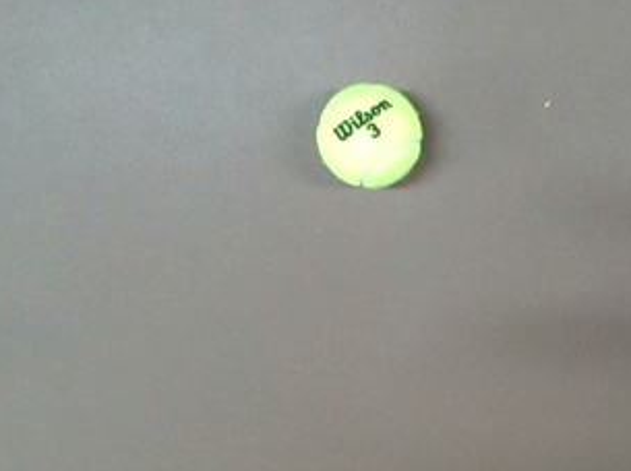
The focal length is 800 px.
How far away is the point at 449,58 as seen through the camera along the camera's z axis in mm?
549

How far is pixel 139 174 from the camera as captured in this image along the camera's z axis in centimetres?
59.9

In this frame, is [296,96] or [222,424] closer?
[296,96]

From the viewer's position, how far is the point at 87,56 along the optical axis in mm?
594

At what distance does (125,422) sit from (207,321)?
10.3 centimetres

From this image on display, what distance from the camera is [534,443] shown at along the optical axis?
573mm

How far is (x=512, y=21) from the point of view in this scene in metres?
0.538

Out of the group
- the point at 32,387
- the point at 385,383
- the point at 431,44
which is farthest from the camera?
the point at 32,387

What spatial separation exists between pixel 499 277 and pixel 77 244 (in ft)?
1.003

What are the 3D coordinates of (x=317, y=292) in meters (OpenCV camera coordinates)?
(0.003, 0.041, 0.587)

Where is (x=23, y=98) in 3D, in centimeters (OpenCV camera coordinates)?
(-20.1, -9.6, 60.7)

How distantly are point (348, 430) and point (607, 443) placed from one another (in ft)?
0.633

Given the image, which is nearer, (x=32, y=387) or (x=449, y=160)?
(x=449, y=160)

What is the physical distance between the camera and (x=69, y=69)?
1.961 feet

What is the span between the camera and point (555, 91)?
539 millimetres

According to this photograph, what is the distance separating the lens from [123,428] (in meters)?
0.628

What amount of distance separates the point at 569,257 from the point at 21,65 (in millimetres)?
408
